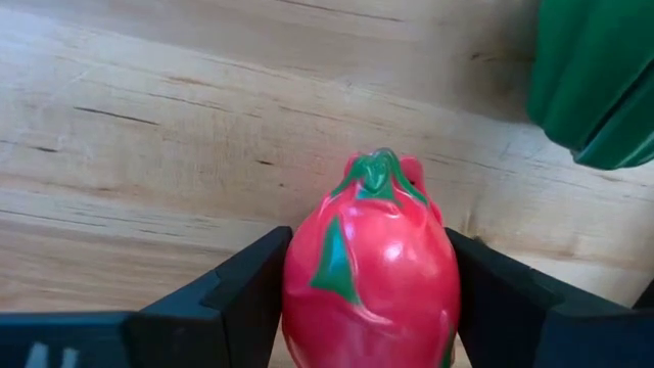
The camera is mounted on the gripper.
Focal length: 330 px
How far does the surface at (513, 207) lie from the point of view of this shot? (in inches)
Answer: 4 inches
depth of the surface at (260, 283)
(in inches)
Answer: 3 inches
Distance of the surface at (243, 333) relative to the surface at (517, 337)? (in inches)
Answer: 2 inches
Guess how far the surface at (455, 305) is from the lens. (in inches)
Answer: 3 inches
How far back from the lens is the surface at (243, 333)? (in inches)
Answer: 3 inches
What distance separates the surface at (164, 40) from the camera? (in inches)
Answer: 3 inches
